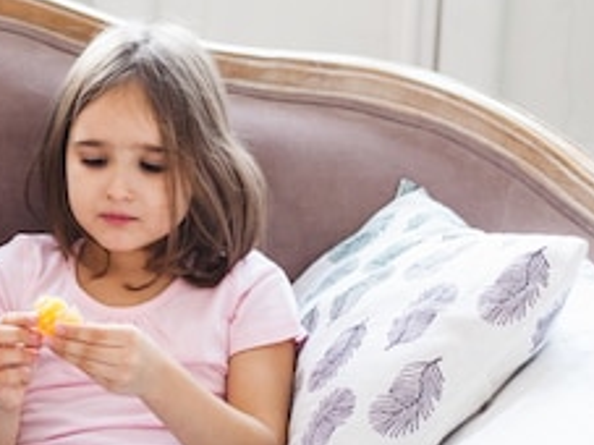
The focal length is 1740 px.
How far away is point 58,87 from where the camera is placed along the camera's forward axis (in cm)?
201

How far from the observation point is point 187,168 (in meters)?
1.83

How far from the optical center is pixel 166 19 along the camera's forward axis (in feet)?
9.42

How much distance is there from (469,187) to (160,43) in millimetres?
422

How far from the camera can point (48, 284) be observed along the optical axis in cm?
188

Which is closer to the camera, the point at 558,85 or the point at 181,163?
the point at 181,163

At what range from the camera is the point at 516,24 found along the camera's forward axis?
119 inches

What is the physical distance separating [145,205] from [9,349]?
0.24 meters

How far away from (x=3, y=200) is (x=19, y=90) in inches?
5.1

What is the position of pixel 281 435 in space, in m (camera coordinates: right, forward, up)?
(-0.02, 1.81, -0.22)

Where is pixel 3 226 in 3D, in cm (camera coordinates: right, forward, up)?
(-33, 198, 0)

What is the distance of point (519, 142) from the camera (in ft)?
6.78

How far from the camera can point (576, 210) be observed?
6.53ft

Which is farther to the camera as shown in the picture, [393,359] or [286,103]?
[286,103]

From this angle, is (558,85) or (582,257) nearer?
(582,257)

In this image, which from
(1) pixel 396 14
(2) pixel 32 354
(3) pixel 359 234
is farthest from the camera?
(1) pixel 396 14

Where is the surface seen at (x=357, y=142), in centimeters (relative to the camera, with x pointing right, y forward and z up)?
(7, 208, 9)

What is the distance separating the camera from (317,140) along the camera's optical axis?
6.79ft

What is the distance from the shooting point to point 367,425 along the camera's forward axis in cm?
169

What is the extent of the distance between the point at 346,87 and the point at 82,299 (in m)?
0.46

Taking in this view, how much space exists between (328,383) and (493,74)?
4.42ft

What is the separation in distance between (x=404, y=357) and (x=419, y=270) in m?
0.13

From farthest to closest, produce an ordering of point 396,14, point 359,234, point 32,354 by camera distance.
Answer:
point 396,14 → point 359,234 → point 32,354
